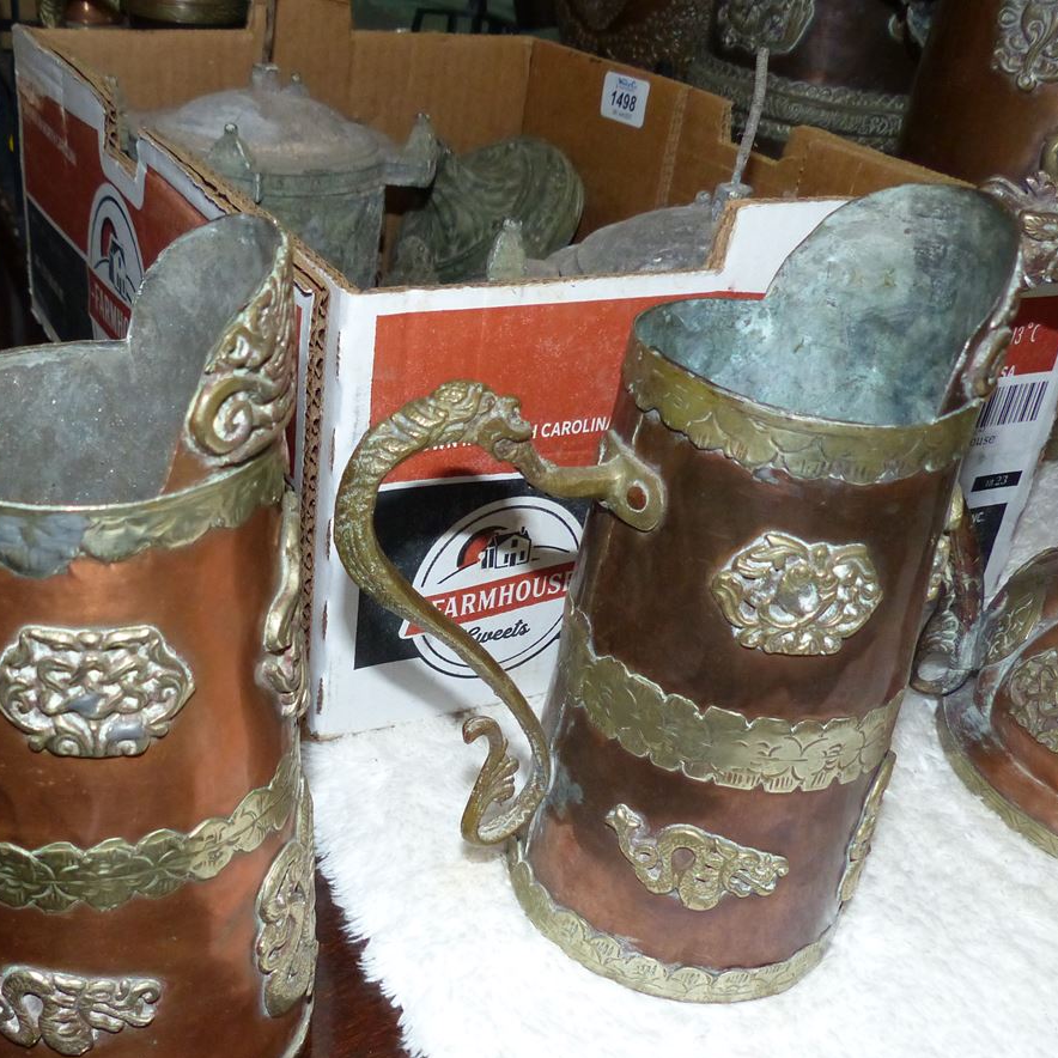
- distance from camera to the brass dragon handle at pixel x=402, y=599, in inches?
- 25.2in
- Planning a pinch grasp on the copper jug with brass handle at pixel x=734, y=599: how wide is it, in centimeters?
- 22.6cm
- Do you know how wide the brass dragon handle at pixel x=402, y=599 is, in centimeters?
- 10.7cm
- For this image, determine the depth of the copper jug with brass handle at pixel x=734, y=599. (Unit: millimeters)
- 629mm
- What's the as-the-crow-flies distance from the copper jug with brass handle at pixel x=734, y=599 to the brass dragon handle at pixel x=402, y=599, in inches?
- 4.4in
